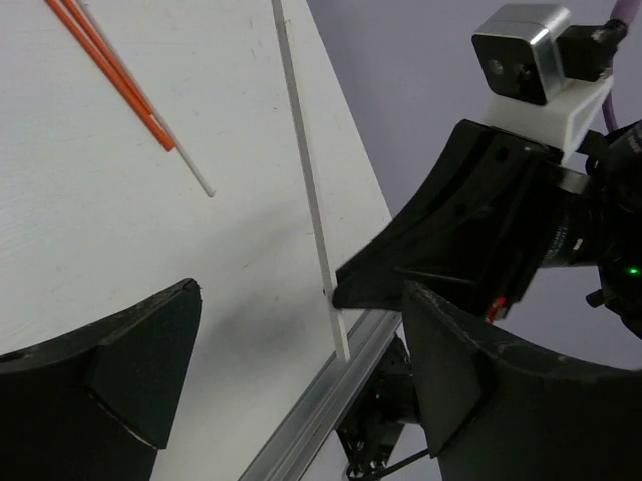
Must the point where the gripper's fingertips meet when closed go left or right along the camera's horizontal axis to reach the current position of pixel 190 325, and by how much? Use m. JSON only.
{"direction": "left", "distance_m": 0.037}

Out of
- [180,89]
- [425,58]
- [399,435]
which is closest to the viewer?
[180,89]

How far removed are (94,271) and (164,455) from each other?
0.493ft

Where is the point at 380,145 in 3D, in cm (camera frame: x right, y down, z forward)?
(12.0, -17.6, 70.2)

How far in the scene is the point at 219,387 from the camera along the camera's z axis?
0.350m

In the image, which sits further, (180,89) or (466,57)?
(466,57)

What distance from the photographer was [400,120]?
0.668 metres

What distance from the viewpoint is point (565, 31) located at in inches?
6.92

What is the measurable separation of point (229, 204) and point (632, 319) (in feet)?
1.114

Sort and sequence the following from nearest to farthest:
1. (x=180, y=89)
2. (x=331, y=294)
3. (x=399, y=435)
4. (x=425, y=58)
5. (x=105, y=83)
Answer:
(x=331, y=294)
(x=105, y=83)
(x=180, y=89)
(x=399, y=435)
(x=425, y=58)

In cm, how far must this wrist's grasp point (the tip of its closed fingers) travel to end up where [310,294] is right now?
32.9

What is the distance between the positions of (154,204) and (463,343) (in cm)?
30.4

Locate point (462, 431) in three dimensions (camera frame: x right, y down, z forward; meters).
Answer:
(0.033, 0.042, 0.087)

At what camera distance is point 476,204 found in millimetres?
195

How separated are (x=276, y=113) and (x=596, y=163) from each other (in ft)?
1.161

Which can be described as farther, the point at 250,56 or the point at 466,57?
the point at 466,57

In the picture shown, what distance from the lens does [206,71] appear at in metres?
0.408

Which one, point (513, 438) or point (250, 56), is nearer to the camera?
point (513, 438)

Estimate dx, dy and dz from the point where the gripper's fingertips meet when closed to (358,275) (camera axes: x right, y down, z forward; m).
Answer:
(0.029, -0.001, 0.054)

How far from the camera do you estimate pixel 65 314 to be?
26.5 centimetres

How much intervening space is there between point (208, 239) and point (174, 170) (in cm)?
7.0

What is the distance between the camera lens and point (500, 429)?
0.069 meters

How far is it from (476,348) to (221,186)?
34.9cm

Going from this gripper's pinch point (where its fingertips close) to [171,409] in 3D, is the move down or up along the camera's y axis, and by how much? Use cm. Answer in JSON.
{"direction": "down", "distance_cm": 3.3}

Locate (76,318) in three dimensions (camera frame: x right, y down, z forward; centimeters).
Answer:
(-16.4, 5.1, 27.0)

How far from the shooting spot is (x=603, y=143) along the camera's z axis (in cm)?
23.1

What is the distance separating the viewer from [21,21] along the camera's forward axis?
27.8 centimetres
